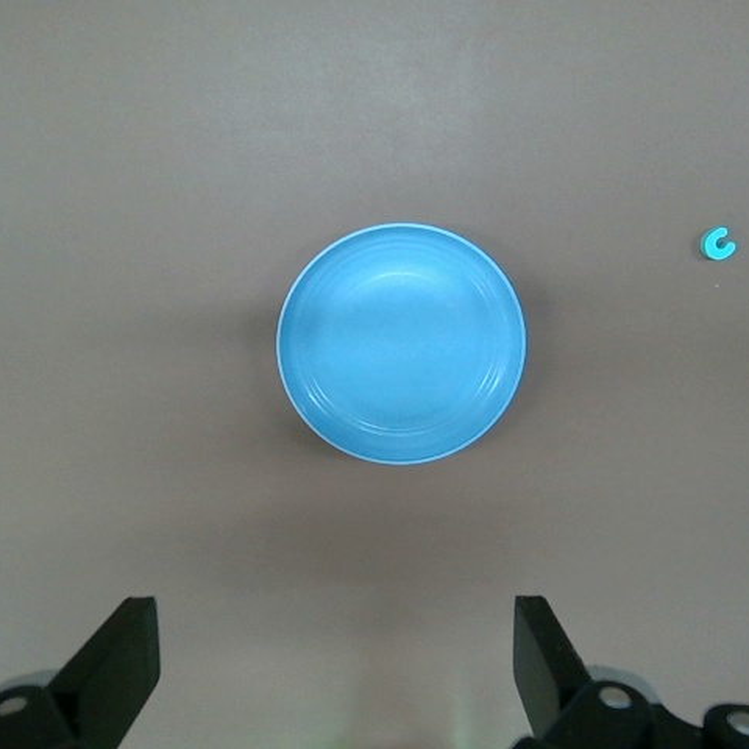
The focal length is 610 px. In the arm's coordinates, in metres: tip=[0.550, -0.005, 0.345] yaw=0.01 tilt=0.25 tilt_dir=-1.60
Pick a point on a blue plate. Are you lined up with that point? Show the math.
Blue plate: at (400, 326)
Where the gripper would land: (366, 317)
Error right in the picture ≈ 0.027 m
Error up in the picture ≈ -0.008 m
Picture right, in the arm's axes = (cos(yaw), sin(yaw)) = (cos(0.01), sin(0.01)) = (1.000, 0.010)
Picture up, in the arm's axes = (-sin(yaw), cos(yaw)) = (-0.010, 1.000)
Move = error right × picture right + error up × picture up = 0.027 × (1.000, 0.010) + (-0.008) × (-0.010, 1.000) = (0.027, -0.008) m
Goal = tip + move = (0.550, -0.005) + (0.027, -0.008) = (0.577, -0.013) m
Length of the move = √(0.027² + (-0.008)²) = 0.028 m
Lined up (within 0.02 m)? 0.028 ≥ 0.02, so no
